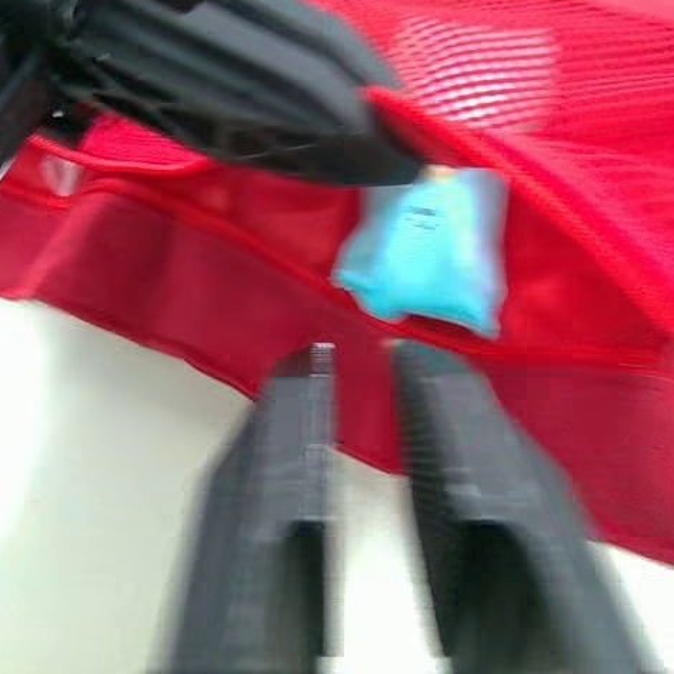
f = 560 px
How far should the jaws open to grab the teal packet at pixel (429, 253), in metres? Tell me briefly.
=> That'd be about 0.036 metres.
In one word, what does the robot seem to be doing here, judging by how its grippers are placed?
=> Unpacking
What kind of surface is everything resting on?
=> Everything is resting on a plain white surface.
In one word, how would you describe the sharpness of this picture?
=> Blurry
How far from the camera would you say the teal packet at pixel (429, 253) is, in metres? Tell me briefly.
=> The depth is 0.123 metres.
